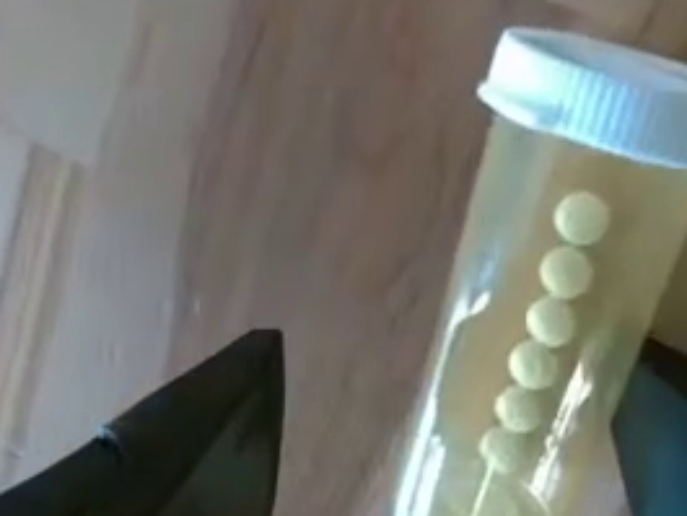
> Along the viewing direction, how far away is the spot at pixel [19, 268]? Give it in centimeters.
12.7
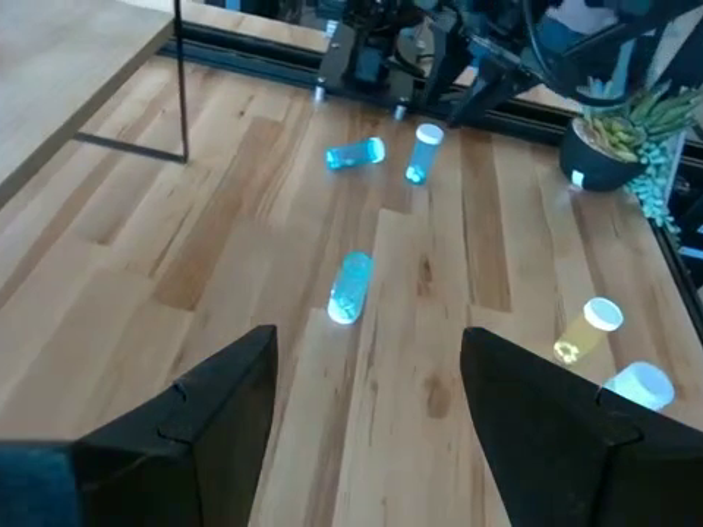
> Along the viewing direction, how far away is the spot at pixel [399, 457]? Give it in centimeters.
31.9
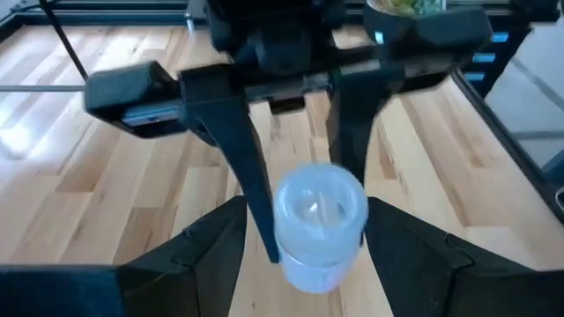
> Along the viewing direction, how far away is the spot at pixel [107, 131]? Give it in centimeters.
33.5
